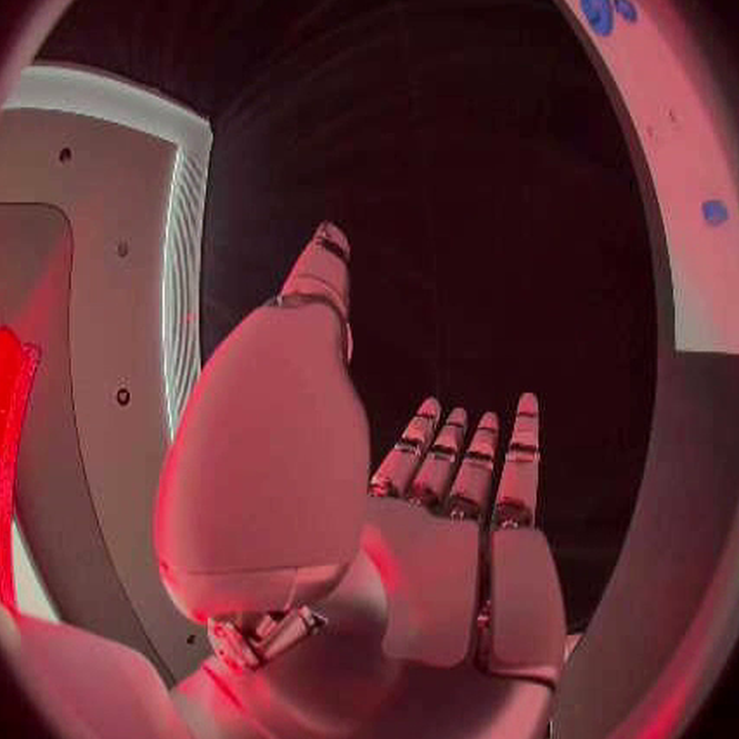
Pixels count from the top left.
The distance from the camera to pixel (277,187) is 0.744 m.
The real-world distance between pixel (277,187) and pixel (353,217) is approximately 0.379 m.
The direct distance between pixel (302,125) and pixel (310,167) works out to 0.186 m.
